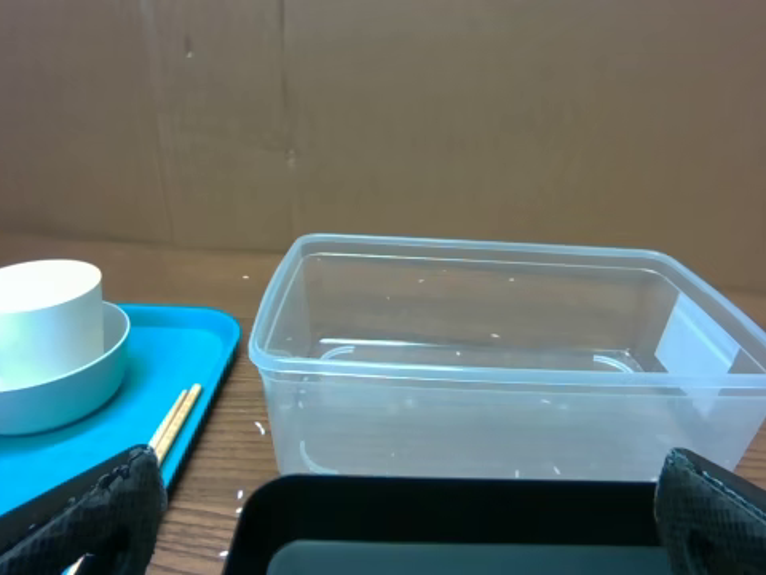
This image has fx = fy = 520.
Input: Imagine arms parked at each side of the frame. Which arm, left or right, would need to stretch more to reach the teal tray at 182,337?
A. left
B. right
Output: B. right
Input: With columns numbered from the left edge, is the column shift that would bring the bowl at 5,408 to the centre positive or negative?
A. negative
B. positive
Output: B. positive
